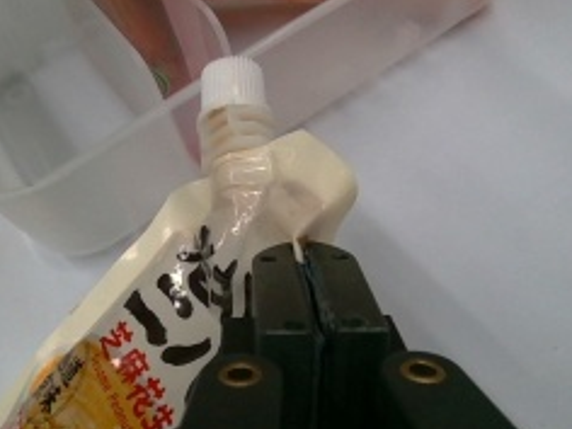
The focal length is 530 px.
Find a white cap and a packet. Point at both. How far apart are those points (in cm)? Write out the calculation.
White cap: at (233, 76), depth ~ 11.7 cm
Packet: at (98, 398), depth ~ 10.5 cm
Difference across the image ~ 7.3 cm
Depth difference = 11.7 - 10.5 = 1.2 cm
Straight-line distance = sqrt(difference across the image**2 + depth difference**2) = sqrt(7.3**2 + 1.2**2) = 7.4 cm
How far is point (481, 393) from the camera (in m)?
0.066
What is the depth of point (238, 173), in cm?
11.5
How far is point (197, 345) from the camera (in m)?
0.107
